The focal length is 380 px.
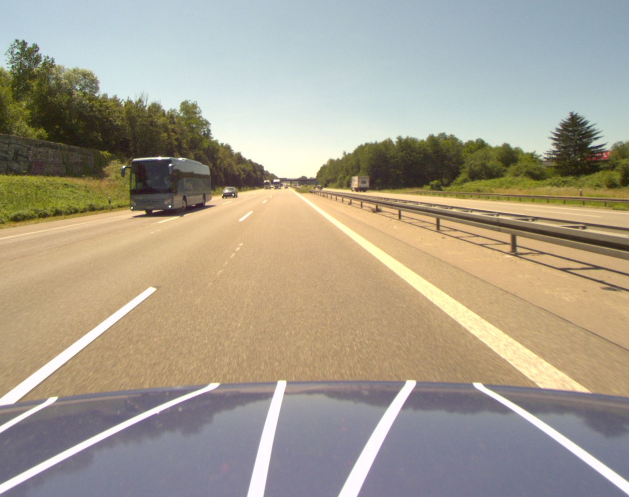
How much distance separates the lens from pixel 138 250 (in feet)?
33.3

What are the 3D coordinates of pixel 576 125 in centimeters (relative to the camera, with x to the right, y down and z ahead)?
(5164, -2486, 7831)

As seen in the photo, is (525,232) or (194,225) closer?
(525,232)

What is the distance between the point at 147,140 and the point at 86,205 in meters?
30.7

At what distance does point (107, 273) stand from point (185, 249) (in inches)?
113

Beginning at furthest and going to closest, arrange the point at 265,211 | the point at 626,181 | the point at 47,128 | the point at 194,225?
the point at 626,181, the point at 47,128, the point at 265,211, the point at 194,225

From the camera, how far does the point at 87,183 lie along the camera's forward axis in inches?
1262

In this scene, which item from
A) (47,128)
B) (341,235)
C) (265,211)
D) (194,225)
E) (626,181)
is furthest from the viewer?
(626,181)

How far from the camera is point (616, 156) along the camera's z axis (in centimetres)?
7807

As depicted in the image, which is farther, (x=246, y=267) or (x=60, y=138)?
(x=60, y=138)

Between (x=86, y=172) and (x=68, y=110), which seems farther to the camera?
(x=68, y=110)

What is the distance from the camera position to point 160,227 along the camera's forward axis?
15785 millimetres

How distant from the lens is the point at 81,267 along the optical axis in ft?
26.6

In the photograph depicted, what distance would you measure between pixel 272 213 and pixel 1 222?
13760mm

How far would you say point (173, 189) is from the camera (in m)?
21.2

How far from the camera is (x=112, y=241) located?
11.9m

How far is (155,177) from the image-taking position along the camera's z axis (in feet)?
75.2

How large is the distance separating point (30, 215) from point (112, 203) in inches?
303

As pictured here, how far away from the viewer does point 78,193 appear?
2924 centimetres

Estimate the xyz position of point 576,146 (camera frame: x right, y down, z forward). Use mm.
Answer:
(52174, -21020, 79587)

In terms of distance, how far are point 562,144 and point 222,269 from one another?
92.8 m

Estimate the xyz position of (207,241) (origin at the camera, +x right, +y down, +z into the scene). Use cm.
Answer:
(-333, -24, 1145)

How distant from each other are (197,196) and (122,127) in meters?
34.6
